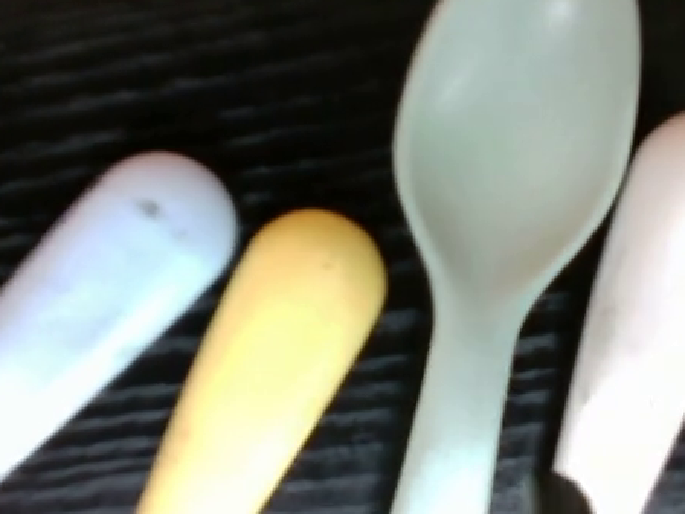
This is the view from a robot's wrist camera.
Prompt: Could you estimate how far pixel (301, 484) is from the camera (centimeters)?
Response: approx. 16 cm

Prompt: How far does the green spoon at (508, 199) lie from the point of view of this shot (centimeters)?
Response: approx. 15 cm

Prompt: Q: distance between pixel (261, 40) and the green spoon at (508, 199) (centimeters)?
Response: approx. 5 cm

